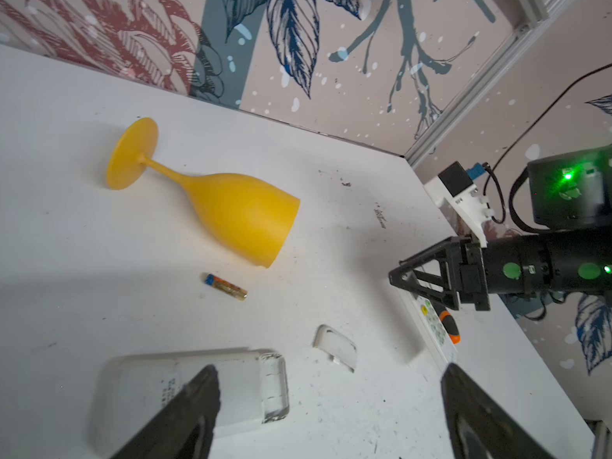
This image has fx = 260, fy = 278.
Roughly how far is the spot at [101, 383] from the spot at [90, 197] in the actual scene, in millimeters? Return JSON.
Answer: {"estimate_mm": 162}
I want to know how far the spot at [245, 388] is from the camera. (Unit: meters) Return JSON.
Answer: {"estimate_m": 0.226}
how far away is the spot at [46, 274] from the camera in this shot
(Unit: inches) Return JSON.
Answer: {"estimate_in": 8.8}
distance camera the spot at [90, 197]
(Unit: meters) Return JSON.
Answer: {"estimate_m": 0.273}
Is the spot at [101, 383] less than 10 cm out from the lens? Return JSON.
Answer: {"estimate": false}
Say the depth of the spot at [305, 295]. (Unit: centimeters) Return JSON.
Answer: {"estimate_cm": 32.8}
